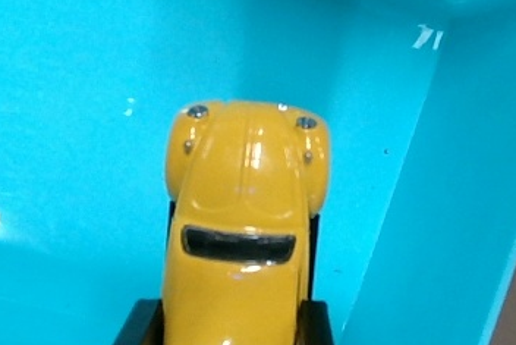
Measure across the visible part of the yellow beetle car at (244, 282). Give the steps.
True size: about 3.9 cm
Edges: (165, 279), (309, 286)
Size in pixels = sqrt((309 - 165)^2 + (286 - 279)^2) = 144 px
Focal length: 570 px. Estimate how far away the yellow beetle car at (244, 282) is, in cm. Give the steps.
Distance from the camera = focal length * true size / size in pixels = 570 * 3.9 / 144 = 15.4 cm
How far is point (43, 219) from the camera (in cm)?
28.1
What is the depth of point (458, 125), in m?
0.28
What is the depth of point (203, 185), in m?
0.15
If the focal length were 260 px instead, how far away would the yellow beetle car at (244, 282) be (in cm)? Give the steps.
Distance from the camera = focal length * true size / size in pixels = 260 * 3.9 / 144 = 7.0 cm
